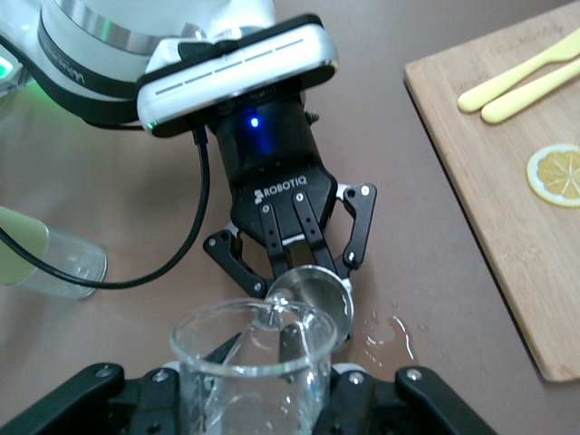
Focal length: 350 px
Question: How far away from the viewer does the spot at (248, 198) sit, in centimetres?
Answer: 24.8 cm.

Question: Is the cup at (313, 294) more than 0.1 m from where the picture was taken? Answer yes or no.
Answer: Yes.

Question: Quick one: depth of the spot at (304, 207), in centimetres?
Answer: 23.6 cm.

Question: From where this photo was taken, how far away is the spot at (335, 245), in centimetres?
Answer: 35.4 cm.

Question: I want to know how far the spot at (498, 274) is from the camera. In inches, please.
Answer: 11.2 in.

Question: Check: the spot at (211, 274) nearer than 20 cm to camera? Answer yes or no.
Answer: No.

